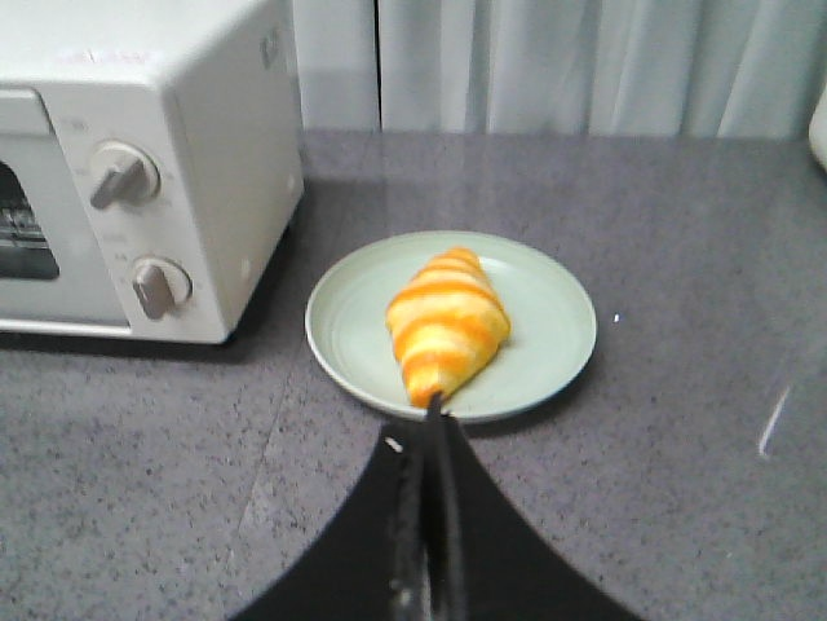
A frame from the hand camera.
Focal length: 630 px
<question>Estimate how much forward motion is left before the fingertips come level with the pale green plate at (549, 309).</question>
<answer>33.1 centimeters.</answer>
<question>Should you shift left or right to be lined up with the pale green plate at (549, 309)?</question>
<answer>Right.</answer>
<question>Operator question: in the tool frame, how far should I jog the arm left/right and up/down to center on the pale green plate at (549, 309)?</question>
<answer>9.6 centimeters to the right, then 10.0 centimeters down.</answer>
